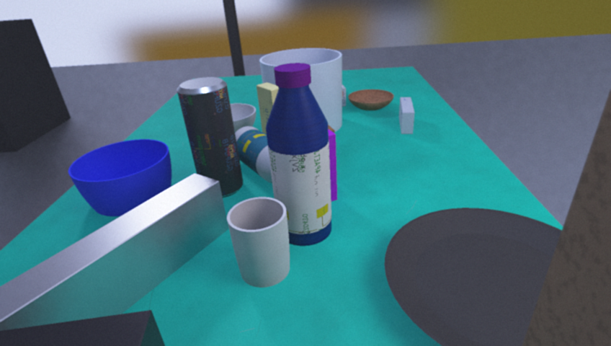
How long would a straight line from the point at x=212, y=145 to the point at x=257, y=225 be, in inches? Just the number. 4.7
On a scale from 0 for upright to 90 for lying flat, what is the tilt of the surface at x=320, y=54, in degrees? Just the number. 0
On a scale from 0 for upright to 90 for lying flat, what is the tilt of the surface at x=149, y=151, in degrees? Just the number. 6
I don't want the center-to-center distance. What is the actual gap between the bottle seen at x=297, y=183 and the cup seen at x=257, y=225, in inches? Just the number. 0.6
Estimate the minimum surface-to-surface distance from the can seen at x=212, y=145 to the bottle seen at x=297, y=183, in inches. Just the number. 3.3
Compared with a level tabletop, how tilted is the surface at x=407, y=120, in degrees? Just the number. 90
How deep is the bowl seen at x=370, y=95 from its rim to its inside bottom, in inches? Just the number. 0.7
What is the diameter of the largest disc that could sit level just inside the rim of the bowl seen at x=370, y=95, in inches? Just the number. 3.2
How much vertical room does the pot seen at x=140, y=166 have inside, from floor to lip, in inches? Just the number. 1.9
